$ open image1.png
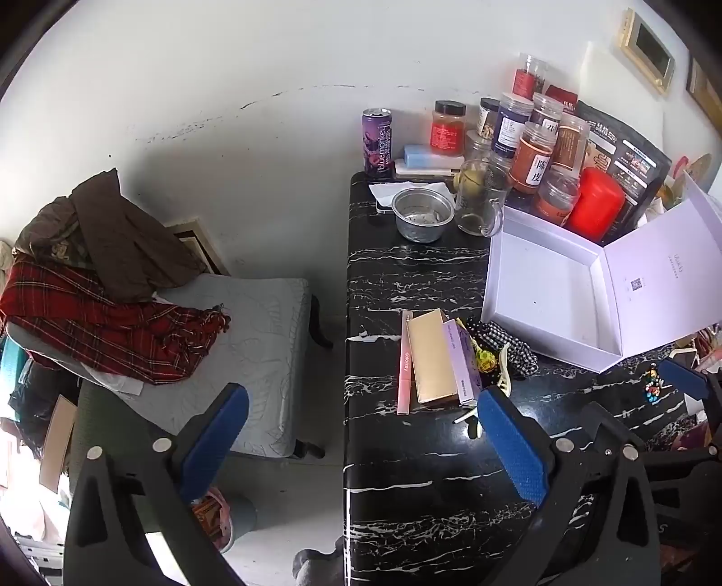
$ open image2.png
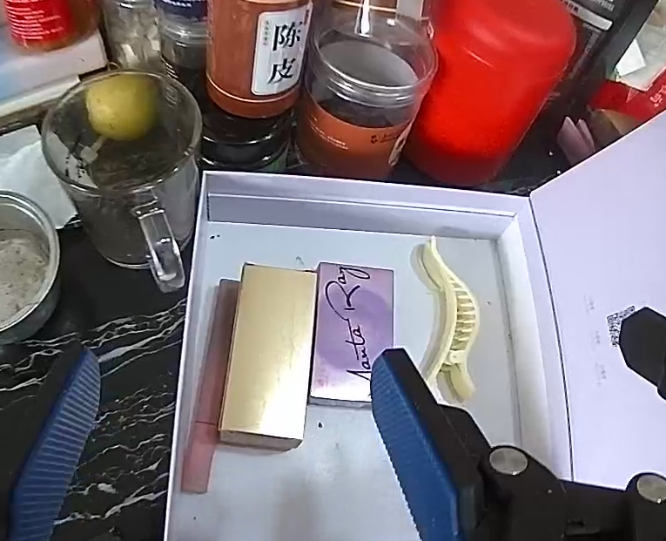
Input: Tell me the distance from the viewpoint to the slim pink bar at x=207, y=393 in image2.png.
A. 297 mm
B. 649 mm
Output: A. 297 mm
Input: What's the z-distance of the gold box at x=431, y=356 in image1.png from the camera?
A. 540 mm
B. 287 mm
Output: B. 287 mm
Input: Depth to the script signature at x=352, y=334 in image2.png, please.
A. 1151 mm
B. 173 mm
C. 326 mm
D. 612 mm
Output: C. 326 mm
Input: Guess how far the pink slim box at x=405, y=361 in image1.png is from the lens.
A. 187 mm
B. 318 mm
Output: B. 318 mm
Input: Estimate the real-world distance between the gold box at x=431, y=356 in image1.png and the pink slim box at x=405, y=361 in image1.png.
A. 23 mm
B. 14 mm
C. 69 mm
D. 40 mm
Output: D. 40 mm
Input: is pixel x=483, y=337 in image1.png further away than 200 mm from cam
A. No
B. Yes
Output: B. Yes
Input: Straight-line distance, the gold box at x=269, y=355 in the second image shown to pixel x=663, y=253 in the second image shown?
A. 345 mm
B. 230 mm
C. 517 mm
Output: B. 230 mm
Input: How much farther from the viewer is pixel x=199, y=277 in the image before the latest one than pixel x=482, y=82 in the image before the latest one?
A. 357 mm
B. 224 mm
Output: A. 357 mm
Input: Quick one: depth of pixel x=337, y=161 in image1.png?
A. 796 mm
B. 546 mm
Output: B. 546 mm
